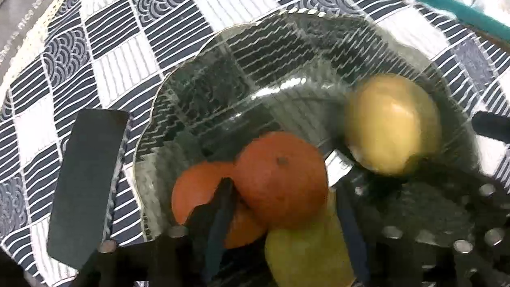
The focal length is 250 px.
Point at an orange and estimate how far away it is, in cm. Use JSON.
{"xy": [281, 179], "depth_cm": 9.7}
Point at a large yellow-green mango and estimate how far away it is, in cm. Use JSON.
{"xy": [309, 261], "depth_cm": 12.1}
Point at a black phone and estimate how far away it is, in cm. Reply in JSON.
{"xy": [86, 187], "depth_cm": 16.7}
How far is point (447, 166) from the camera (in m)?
0.106
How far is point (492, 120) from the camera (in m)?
0.130
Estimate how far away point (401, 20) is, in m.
0.251
